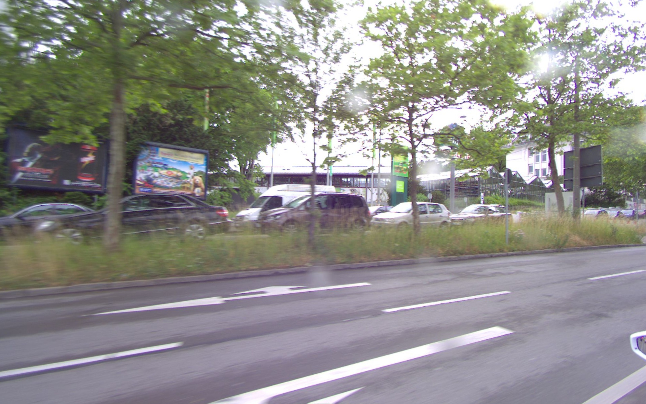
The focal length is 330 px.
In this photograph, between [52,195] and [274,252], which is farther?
[52,195]

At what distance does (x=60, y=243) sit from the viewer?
7.20 metres

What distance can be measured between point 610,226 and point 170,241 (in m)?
19.5

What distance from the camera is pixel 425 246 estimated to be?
1089 centimetres

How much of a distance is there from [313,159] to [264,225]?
7.60 ft

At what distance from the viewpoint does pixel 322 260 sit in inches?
346

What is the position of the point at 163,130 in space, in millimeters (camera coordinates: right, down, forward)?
(-9055, -3992, 18512)

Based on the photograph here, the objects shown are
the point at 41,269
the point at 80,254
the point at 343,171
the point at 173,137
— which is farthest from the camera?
the point at 343,171

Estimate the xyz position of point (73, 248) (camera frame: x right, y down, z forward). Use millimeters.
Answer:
(-5484, 919, 7197)

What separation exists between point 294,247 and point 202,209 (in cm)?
293

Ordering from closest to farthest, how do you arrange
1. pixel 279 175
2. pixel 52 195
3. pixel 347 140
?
pixel 347 140
pixel 52 195
pixel 279 175

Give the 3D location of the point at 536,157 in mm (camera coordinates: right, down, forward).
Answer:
(47378, -10124, 74385)

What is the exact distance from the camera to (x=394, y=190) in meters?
30.9

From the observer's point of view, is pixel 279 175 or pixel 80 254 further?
pixel 279 175

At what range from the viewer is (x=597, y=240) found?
15.5 metres

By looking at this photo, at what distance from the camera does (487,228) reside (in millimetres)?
13727

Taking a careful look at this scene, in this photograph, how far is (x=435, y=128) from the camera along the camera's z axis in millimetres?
11422

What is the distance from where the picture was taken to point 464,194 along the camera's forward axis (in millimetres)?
44578

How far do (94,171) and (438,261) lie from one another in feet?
55.1

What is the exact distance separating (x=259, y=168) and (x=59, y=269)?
3513 cm

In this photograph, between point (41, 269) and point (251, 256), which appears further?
point (251, 256)

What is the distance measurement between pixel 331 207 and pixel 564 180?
14642mm

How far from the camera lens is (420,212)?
558 inches
